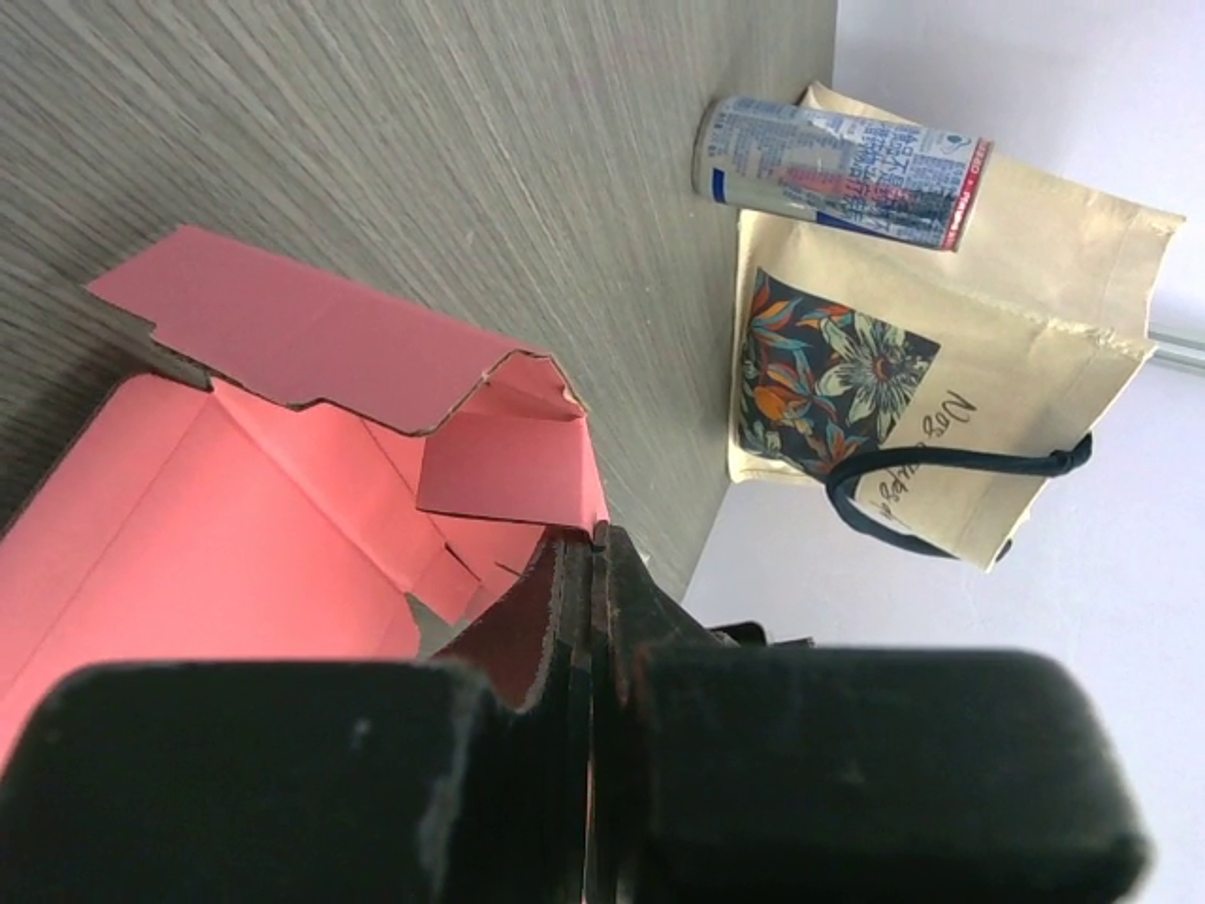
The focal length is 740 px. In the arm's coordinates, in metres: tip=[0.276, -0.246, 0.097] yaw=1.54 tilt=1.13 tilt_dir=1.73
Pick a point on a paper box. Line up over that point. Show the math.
Paper box: pixel (379, 451)
Where the gripper would land: (308, 446)
Gap right in the image ~ 0.018 m
Gap up in the image ~ -0.014 m
Image right, in the arm's axes = (cos(yaw), sin(yaw)) = (cos(1.54), sin(1.54)) = (0.031, 1.000)
Image up, in the arm's axes = (-sin(yaw), cos(yaw)) = (-1.000, 0.031)
Move = gap right * image right + gap up * image up = 0.018 * (0.031, 1.000) + (-0.014) * (-1.000, 0.031) = (0.015, 0.018) m
Goal = tip + move = (0.276, -0.246) + (0.015, 0.018) = (0.291, -0.228) m
Distance to move = sqrt(0.015**2 + 0.018**2) = 0.023 m
Lined up before moving (within 0.02 m)? 0.023 >= 0.02, so no
